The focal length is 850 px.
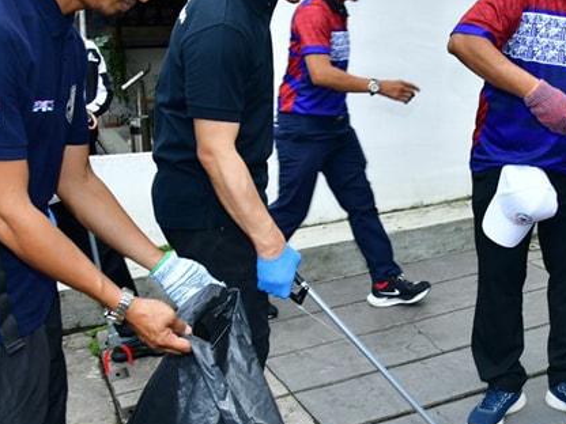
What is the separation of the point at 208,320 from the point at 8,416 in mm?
493

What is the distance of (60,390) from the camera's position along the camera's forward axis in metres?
2.39

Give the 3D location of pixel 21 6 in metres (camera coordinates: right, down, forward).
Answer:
(-0.58, -0.46, 1.99)

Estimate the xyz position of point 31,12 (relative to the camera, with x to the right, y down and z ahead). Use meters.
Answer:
(-0.56, -0.45, 2.01)

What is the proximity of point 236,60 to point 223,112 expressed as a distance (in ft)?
0.51

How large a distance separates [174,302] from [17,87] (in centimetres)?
75

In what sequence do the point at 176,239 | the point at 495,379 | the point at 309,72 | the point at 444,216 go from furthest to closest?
the point at 444,216 > the point at 309,72 > the point at 495,379 > the point at 176,239

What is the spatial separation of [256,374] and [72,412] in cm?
197

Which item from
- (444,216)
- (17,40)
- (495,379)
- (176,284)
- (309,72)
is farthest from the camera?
(444,216)

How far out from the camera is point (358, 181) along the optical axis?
4.69 metres

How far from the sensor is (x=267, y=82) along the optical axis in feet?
8.69

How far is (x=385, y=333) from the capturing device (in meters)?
4.35

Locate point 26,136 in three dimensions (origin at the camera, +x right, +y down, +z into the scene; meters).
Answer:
(-0.55, -0.17, 1.95)

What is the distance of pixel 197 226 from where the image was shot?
2693 millimetres

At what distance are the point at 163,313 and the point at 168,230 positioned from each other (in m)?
0.75

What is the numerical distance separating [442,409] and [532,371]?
524 millimetres

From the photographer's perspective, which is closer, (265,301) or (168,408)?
(168,408)

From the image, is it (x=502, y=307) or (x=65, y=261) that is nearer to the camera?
(x=65, y=261)

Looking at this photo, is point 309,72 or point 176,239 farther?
point 309,72

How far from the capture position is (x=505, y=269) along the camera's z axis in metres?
3.14

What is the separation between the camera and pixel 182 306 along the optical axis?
2196 mm

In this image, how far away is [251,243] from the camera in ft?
9.02

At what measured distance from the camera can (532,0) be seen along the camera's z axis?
116 inches
